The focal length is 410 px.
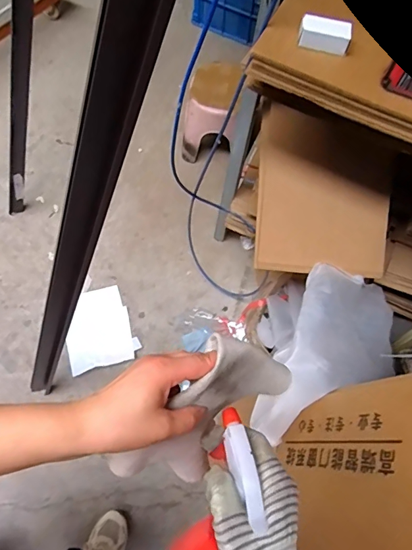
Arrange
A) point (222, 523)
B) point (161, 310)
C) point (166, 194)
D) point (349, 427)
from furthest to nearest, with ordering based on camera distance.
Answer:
point (166, 194), point (161, 310), point (349, 427), point (222, 523)

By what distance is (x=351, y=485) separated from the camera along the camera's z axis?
0.714m

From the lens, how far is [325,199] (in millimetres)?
1101

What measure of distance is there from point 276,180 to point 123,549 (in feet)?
3.587

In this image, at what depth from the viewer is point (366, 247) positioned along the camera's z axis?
1.066 metres

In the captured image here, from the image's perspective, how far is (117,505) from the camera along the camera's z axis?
3.937 feet

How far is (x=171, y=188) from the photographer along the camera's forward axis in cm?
169.0

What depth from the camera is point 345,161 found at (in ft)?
3.487

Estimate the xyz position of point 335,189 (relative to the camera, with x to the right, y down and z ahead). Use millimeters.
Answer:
(340, -224, 1090)

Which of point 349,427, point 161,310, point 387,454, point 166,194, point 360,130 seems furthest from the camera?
point 166,194

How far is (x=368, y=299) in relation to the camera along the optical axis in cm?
117.1

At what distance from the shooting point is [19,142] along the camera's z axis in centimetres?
133.9

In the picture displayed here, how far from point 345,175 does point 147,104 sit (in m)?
1.142

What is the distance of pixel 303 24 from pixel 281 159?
0.420m

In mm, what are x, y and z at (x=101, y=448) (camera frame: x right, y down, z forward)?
(-78, 129, 310)

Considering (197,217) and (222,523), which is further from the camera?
(197,217)

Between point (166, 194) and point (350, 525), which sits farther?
point (166, 194)

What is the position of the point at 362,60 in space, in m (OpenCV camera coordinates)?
(0.277, -0.380, 0.735)

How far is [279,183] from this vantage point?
44.31 inches

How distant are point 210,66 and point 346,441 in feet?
4.991

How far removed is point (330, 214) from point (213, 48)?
1.611 metres

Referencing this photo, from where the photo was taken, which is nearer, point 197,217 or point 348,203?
point 348,203

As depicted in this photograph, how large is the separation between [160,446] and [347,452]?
48.4 centimetres
